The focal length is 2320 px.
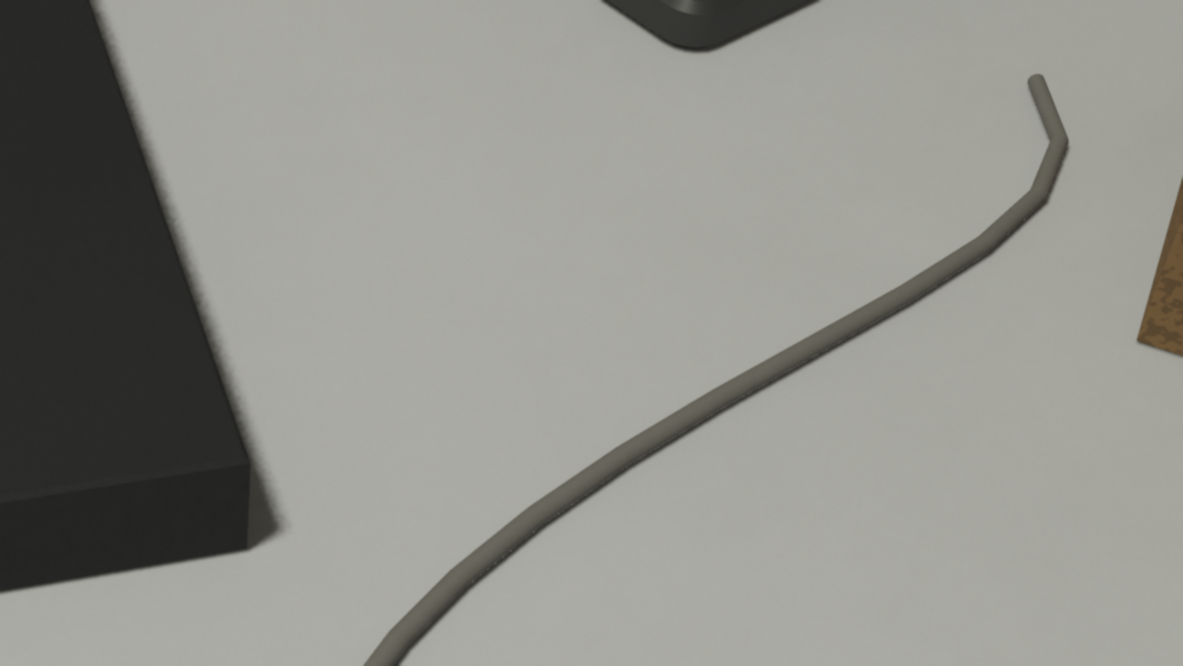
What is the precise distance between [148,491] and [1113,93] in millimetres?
243

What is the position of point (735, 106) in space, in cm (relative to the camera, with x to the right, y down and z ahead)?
(2.9, -4.6, 47.5)

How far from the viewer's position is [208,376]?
14.39 inches

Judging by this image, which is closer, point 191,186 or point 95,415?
point 95,415

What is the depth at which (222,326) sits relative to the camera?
0.405m

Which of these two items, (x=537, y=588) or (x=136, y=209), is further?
(x=136, y=209)

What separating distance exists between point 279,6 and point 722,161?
0.099 metres

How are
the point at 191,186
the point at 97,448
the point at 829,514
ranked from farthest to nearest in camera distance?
the point at 191,186 → the point at 829,514 → the point at 97,448

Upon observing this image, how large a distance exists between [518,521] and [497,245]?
74mm

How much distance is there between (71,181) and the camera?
1.304ft

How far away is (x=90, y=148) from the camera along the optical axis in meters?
0.405

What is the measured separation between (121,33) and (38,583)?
5.88 inches

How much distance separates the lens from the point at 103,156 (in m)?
0.404

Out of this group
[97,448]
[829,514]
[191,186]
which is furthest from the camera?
[191,186]

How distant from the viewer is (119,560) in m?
0.358

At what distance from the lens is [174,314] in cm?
37.6

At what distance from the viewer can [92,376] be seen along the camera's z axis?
0.362 meters

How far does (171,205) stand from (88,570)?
93 mm

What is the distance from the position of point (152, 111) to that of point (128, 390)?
0.338ft

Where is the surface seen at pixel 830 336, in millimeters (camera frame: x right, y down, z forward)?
(43, 1, 419)

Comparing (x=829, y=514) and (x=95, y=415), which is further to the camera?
(x=829, y=514)

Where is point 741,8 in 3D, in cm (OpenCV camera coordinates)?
(3.2, -6.8, 48.8)

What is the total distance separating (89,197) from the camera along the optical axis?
0.395 metres
